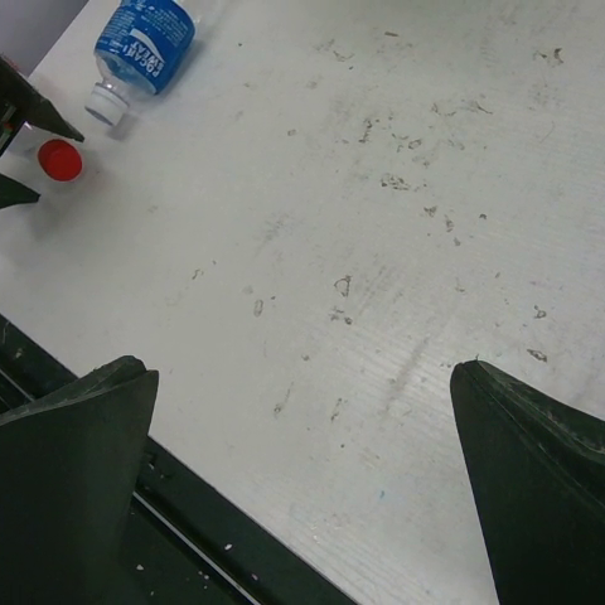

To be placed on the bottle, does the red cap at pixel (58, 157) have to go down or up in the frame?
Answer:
Up.
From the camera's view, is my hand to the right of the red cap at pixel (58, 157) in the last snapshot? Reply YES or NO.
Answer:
YES.
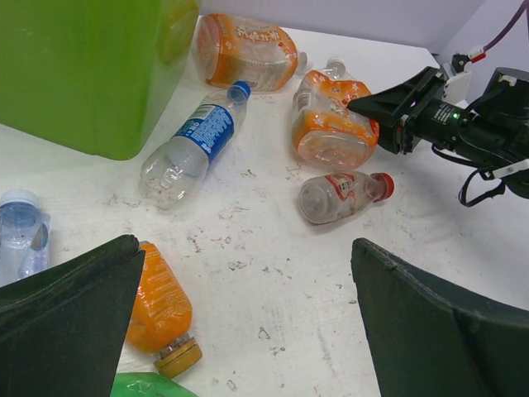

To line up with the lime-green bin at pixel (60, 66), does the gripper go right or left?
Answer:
Left.
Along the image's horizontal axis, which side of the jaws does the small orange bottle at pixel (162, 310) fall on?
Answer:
Left.
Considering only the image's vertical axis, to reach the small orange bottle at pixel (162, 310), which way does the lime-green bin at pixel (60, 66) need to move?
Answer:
Down.
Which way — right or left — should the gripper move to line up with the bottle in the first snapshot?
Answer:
Left.
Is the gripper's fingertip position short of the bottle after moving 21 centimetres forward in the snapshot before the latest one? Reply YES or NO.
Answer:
YES.
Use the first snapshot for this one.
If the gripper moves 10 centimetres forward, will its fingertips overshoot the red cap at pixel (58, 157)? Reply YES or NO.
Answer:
NO.
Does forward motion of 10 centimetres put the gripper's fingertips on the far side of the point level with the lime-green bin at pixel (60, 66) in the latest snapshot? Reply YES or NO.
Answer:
NO.
